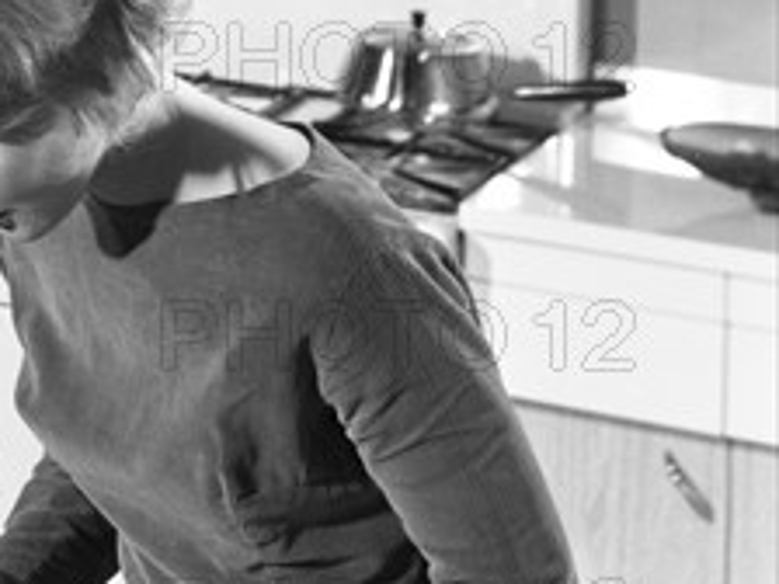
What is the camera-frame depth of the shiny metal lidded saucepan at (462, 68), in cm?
422.7
